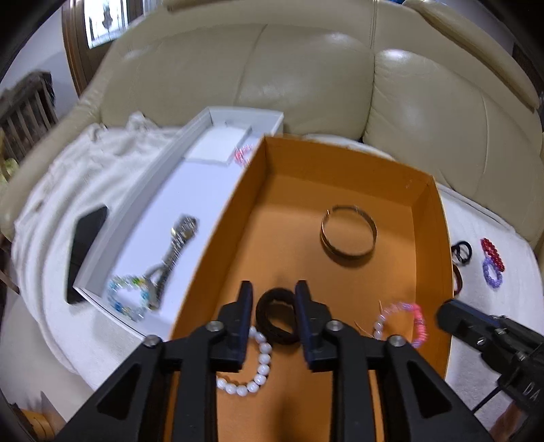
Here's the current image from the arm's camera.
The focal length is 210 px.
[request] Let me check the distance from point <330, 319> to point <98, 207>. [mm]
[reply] 327 mm
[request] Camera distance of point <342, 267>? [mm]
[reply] 188 mm
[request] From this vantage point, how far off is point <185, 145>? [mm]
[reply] 275 mm
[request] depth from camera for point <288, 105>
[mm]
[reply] 303 mm
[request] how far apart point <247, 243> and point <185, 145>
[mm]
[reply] 190 mm
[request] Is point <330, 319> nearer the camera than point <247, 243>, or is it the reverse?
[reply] Point <330, 319>
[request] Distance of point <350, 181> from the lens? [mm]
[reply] 225 mm
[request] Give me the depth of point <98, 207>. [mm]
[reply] 230 mm
